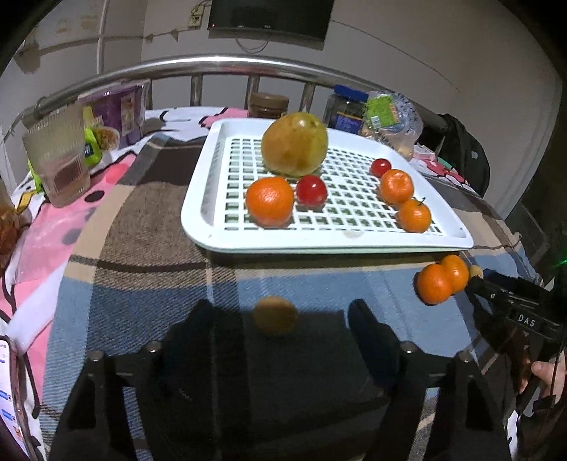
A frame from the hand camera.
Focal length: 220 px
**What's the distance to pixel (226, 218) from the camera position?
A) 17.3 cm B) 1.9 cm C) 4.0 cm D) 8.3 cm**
A

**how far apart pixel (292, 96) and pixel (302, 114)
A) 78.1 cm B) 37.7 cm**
B

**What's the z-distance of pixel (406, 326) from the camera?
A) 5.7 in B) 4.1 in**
A

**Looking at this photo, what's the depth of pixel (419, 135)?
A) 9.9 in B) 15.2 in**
B

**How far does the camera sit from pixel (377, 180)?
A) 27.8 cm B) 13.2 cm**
A

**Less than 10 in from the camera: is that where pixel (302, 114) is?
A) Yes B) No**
A

